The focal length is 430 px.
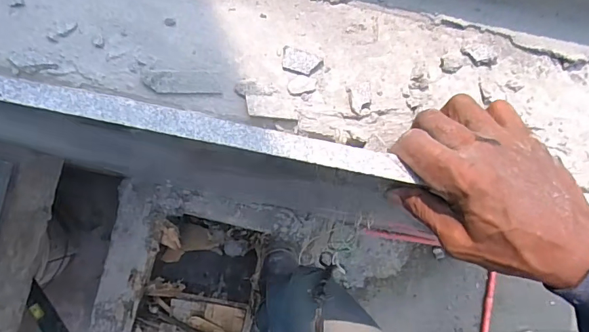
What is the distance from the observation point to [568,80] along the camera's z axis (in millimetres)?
381

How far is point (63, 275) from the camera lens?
1.32 meters

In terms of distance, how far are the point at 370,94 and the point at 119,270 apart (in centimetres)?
92.8

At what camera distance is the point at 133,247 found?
42.68 inches

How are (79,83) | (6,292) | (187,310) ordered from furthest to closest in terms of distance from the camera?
1. (187,310)
2. (6,292)
3. (79,83)

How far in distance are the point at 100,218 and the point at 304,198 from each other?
705 millimetres

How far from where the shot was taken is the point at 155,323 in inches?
41.40

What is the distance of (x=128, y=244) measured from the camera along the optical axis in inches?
42.68

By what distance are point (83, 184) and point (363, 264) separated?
0.92 m

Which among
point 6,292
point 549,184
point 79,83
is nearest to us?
point 549,184

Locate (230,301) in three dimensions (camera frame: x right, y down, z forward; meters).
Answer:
(-0.159, 0.337, 1.078)

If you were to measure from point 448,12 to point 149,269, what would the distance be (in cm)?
94.9

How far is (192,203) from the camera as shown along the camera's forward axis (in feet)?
3.63

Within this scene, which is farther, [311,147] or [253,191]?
[253,191]

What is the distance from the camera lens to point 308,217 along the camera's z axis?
111.7 cm

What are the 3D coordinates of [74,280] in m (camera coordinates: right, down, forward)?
(-0.677, 0.352, 1.333)

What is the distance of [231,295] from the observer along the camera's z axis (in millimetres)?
1096

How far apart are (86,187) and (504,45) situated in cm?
127.7

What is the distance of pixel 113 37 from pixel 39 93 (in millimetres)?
94

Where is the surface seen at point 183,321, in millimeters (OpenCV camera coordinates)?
(-276, 389, 1081)

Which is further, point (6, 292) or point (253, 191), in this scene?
point (253, 191)

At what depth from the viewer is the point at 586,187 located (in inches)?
14.75

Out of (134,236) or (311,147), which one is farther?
(134,236)
